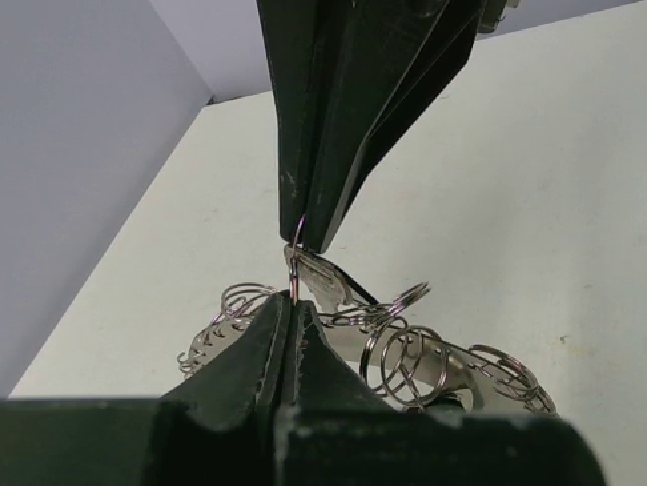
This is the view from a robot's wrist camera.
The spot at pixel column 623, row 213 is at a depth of 40.9 centimetres.
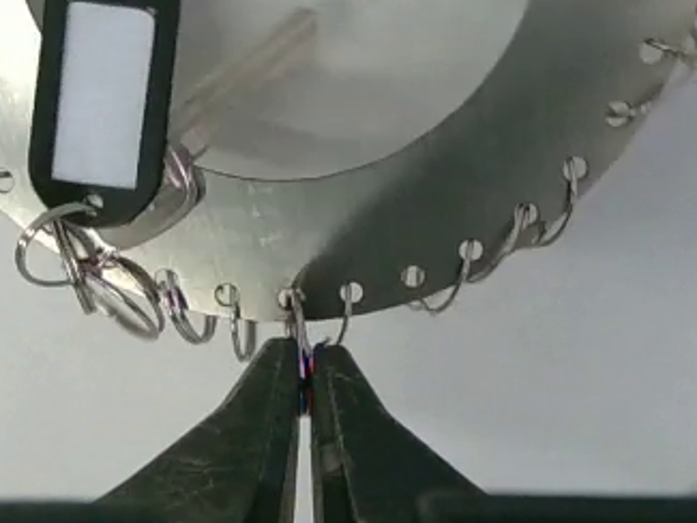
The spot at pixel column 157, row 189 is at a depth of 15.3 centimetres.
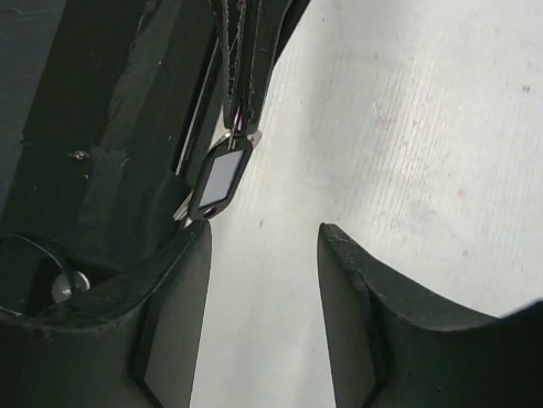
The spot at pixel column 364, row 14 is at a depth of 33.5 centimetres.
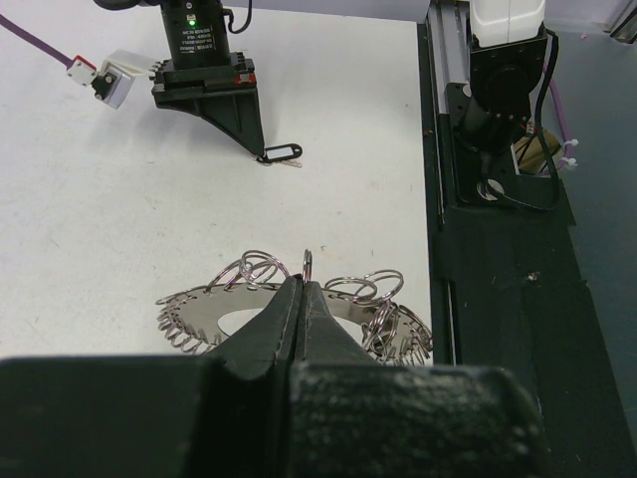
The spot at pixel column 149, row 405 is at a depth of 3.1 centimetres.
